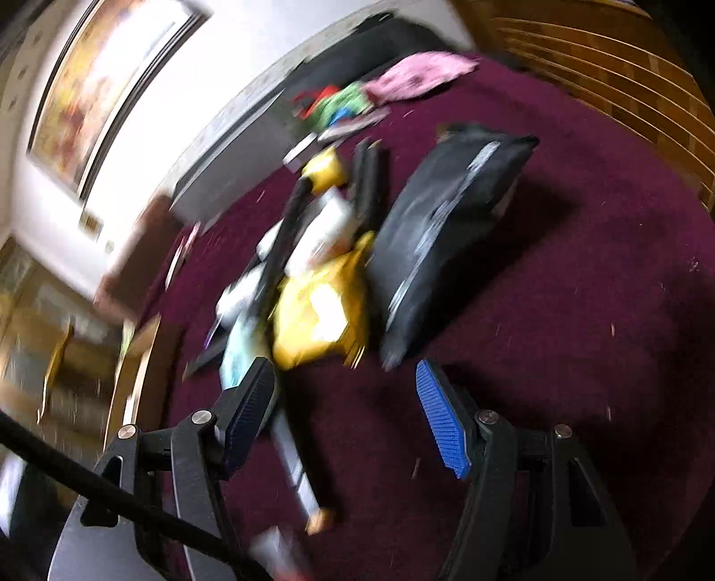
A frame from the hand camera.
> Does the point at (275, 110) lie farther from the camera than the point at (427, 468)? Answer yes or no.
Yes
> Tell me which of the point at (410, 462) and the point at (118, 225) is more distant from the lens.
point at (118, 225)
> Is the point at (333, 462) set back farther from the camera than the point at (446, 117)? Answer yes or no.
No
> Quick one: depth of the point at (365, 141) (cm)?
27.8
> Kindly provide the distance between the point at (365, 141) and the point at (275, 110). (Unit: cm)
21.2
